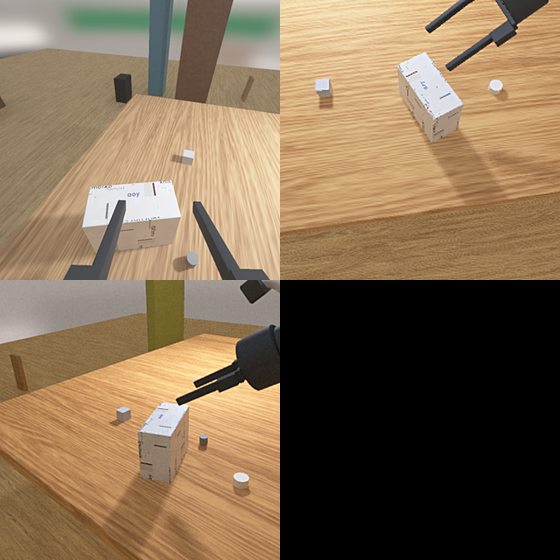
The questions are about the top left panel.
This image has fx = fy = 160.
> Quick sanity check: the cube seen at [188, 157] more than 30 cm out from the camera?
Yes
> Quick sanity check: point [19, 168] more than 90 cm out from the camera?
Yes
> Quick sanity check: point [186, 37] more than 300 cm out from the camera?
No
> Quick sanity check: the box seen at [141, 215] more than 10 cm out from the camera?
Yes
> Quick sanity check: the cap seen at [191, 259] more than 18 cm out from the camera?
Yes
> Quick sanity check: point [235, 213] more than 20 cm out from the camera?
Yes
